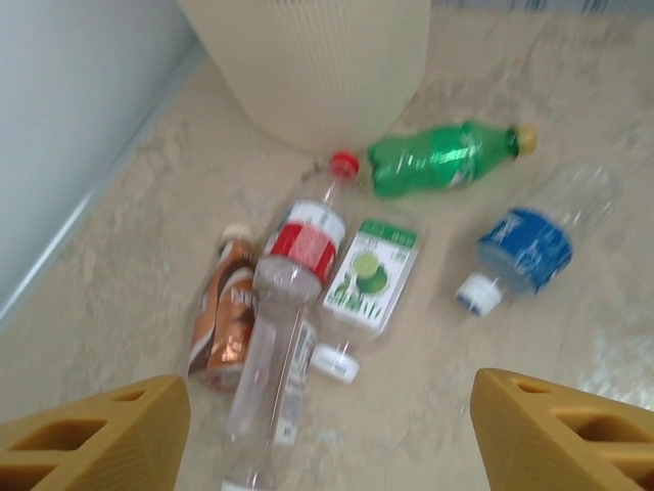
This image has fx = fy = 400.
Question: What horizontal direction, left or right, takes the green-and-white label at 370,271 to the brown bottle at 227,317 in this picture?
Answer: Left.

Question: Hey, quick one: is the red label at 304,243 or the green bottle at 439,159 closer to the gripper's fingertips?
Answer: The red label.

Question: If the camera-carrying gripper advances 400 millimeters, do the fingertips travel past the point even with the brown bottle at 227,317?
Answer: Yep.

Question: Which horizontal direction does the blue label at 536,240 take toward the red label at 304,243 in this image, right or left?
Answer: Left.

